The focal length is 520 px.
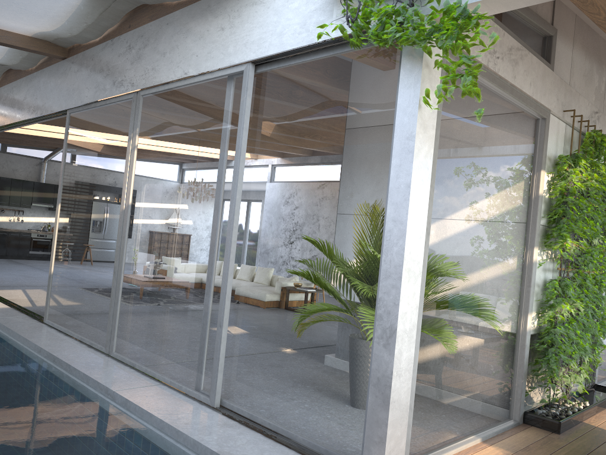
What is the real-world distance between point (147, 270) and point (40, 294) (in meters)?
5.03

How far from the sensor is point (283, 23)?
3.90 m

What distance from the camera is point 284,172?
12.8 feet

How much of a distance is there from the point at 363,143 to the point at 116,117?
3.43 meters

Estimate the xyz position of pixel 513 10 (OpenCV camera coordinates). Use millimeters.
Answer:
(1581, -1621, 3934)

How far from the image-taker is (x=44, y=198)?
51.5 feet

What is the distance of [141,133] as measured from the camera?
532 centimetres

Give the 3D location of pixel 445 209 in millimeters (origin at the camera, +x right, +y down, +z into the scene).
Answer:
(922, -117, 3398)

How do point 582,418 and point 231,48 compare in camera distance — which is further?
point 582,418

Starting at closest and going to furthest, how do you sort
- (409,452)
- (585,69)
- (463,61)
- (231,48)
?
1. (463,61)
2. (409,452)
3. (231,48)
4. (585,69)

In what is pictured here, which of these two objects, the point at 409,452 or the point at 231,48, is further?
the point at 231,48

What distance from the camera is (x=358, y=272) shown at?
3.33 metres

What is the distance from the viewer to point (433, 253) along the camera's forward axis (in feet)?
10.9

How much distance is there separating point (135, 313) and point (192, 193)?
1.40 meters

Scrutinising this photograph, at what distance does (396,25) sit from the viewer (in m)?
3.02

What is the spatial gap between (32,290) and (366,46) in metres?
8.29

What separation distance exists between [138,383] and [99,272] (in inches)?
64.3

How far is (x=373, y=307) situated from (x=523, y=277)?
5.92 ft

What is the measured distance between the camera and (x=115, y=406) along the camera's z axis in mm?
4088

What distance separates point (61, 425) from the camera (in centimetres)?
362

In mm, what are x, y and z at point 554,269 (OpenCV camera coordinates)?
(2308, 382, 4809)

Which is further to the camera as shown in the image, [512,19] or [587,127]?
[587,127]

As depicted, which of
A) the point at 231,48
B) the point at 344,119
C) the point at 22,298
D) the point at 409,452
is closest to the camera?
the point at 409,452
